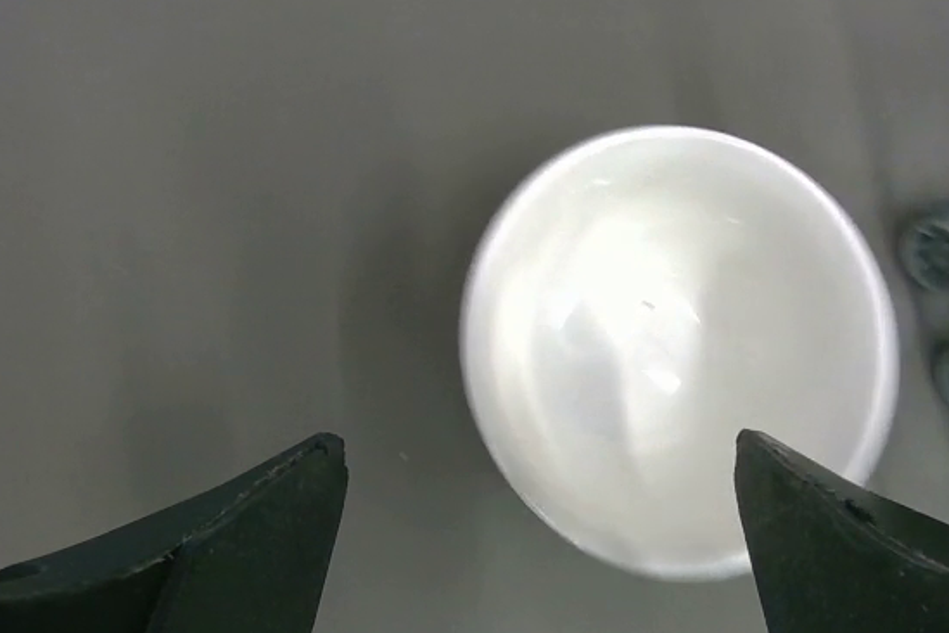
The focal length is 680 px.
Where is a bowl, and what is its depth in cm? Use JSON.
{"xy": [671, 293], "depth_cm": 21.3}
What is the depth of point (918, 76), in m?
0.262
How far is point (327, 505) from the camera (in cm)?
13.8
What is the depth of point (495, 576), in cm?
21.9
